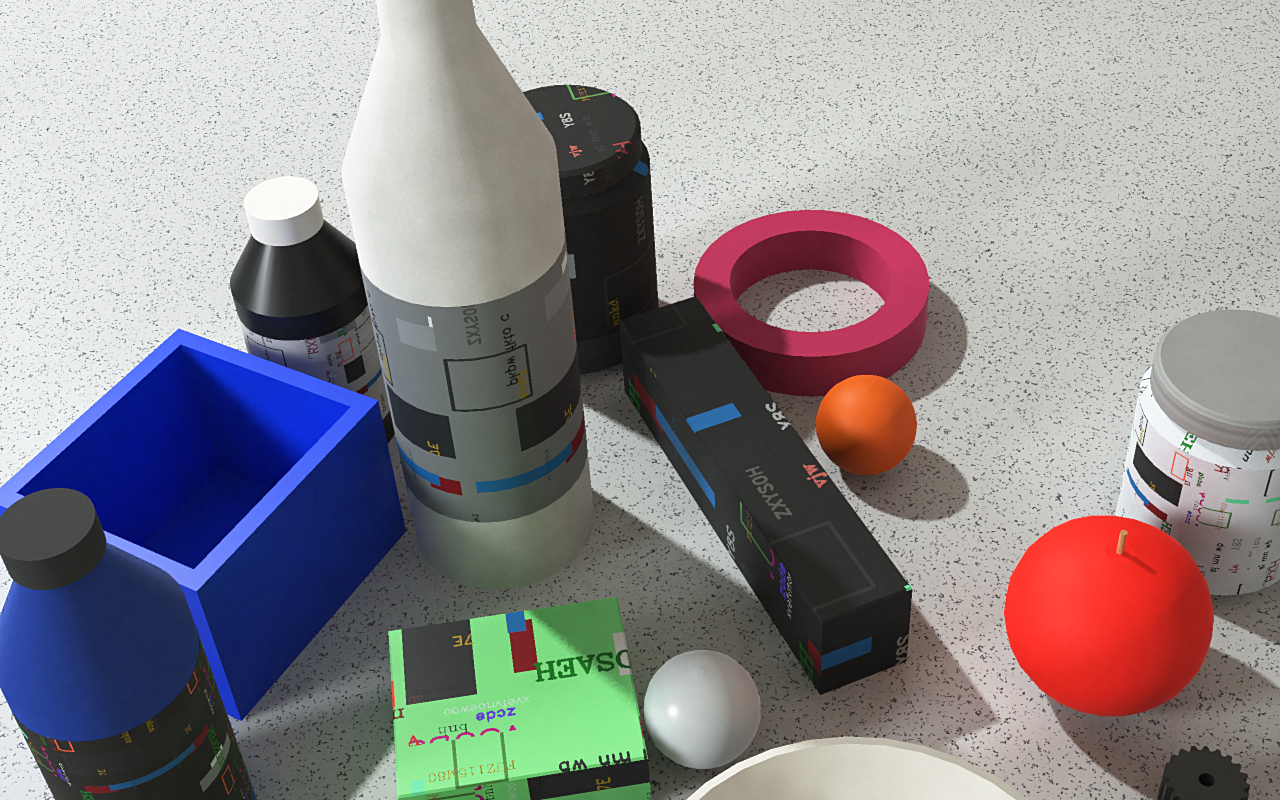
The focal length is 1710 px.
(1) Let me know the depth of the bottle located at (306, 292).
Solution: 69.9cm
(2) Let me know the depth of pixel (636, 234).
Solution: 75.5cm
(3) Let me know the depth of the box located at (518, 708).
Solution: 62.2cm
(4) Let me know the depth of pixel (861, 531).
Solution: 65.5cm
